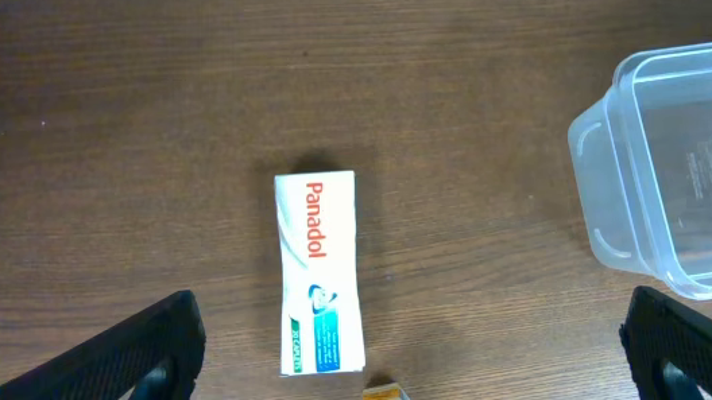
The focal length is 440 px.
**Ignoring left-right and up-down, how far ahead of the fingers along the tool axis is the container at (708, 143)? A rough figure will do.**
9 in

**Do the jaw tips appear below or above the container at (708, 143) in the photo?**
below

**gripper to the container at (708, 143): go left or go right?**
right

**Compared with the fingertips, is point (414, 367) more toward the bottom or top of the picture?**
bottom

